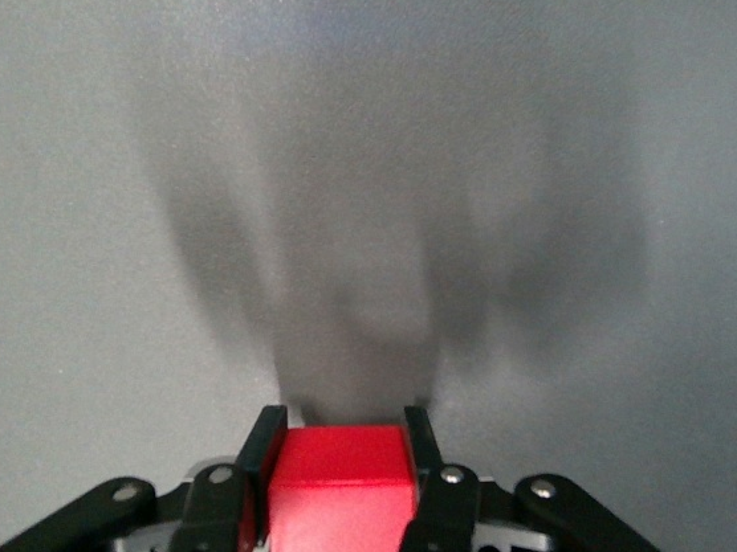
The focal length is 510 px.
Find the distance between point column 330, row 474 and the camera. Answer in centimeters. Answer: 12.4
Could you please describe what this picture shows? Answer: A black gripper is holding a block between its fingers, with shadows falling across the plain surface beyond it.
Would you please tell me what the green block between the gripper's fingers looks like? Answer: The block between the fingers is actually red rather than green, and it has a plain, boxy shape.
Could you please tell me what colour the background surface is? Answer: The background surface is grey.
